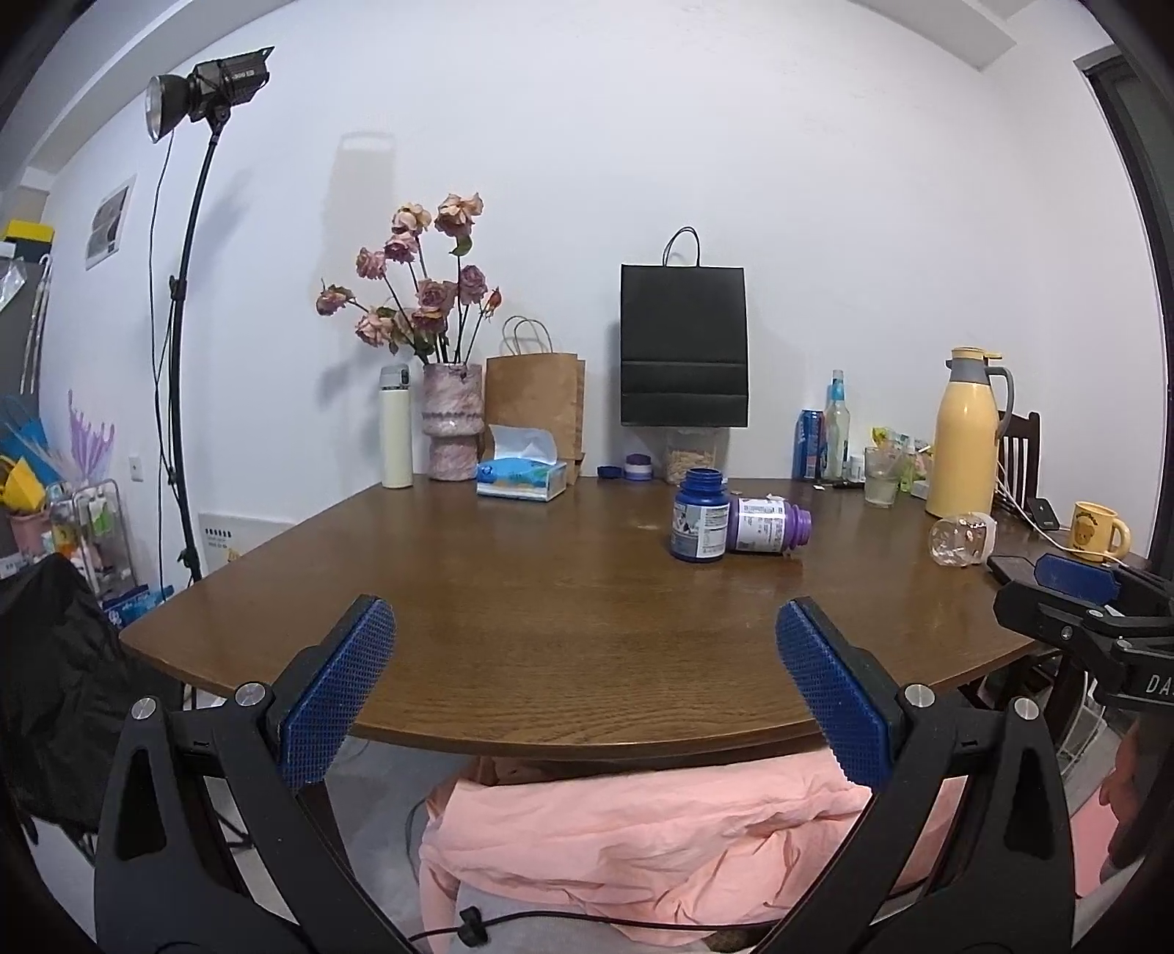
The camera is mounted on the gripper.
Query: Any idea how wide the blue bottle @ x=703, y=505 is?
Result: Approximately 60 millimeters
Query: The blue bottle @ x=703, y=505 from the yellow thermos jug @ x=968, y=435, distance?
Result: Approximately 548 millimeters
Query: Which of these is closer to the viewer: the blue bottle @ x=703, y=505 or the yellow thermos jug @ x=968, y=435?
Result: The blue bottle
